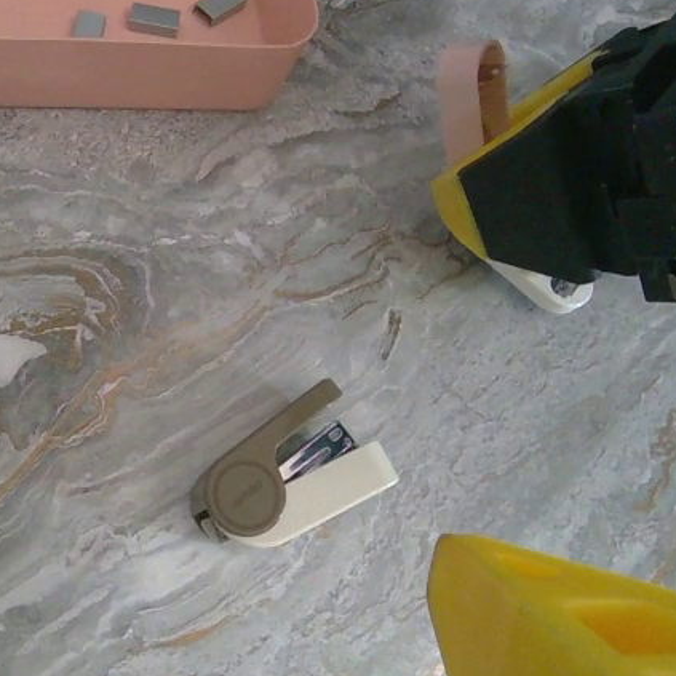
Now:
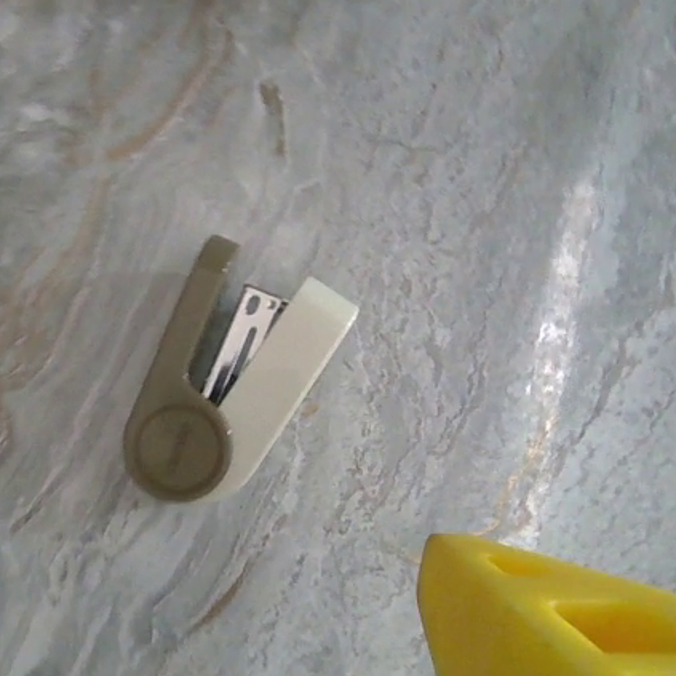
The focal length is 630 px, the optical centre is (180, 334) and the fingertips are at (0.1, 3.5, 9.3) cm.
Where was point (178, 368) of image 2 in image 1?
[272, 444]
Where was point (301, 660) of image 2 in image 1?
out of view
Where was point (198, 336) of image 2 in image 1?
[293, 432]
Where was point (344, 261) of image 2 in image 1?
[391, 449]
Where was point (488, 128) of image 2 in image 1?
[519, 423]
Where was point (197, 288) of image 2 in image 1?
[308, 402]
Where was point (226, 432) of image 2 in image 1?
[282, 503]
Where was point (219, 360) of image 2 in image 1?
[296, 457]
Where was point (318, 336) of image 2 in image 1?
[364, 481]
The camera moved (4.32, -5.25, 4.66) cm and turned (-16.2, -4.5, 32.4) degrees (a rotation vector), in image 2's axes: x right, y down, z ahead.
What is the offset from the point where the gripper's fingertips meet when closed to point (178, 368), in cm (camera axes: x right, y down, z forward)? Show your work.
Same point in image 1: (272, 444)
Lens distortion: small
With the camera's turn undone = (272, 444) rotated by (16.2, 4.5, -32.4) degrees = (317, 192)
Disparity in y = 192 - 368 = -176 px
Pixels from centre = 192 - 334 = -142 px
Depth = (focal length × move down - pixels from centre × move ahead) / disparity = (630 × (-5.25) - (-142) × 4.66) / (-176) = (-3307.5 - (-661.72)) / (-176) = -2645.78 / (-176) = 15.0 cm
Right of the camera = (x - centre x) × depth / focal length = (178 - 180) × 15.0 / 630 = 0.0 cm
Down from the camera = (y - centre y) × depth / focal length = (368 - 334) × 15.0 / 630 = 0.8 cm
From the fingertips = (right, down, depth) - fingertips = (0.0, 0.8, 15.0) - (0.1, 3.5, 9.3) = (-0.1, -2.7, 5.7) cm
Between the fingers? no
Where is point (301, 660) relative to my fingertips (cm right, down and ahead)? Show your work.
Same point in image 1: out of view, so can't triangulate
Depth ≈ 16.4 cm
Right of the camera = (x - centre x) × depth / focal length = (301 - 180) × 16.4 / 630 = 3.1 cm
Down from the camera = (y - centre y) × depth / focal length = (660 - 334) × 16.4 / 630 = 8.5 cm
From the fingertips = (right, down, depth) - fingertips = (3.1, 8.5, 16.4) - (0.1, 3.5, 9.3) = (3.0, 5.0, 7.1) cm
Between the fingers? no
